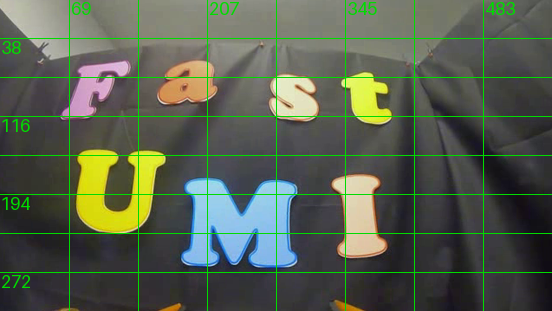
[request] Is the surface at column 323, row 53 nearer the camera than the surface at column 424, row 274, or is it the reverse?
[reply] the surface at column 424, row 274
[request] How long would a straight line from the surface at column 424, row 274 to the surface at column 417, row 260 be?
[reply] 5.6 centimeters
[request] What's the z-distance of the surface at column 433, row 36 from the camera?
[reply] 177.5 centimeters
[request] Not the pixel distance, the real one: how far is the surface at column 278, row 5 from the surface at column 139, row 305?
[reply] 216.5 centimeters
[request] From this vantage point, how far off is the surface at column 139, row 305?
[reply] 65.0 centimeters
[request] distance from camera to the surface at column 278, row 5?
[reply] 178.6 centimeters
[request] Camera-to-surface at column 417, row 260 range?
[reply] 75.7 centimeters
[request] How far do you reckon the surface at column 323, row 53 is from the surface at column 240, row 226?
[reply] 94.7 centimeters
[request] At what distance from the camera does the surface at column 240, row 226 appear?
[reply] 80.1 centimeters
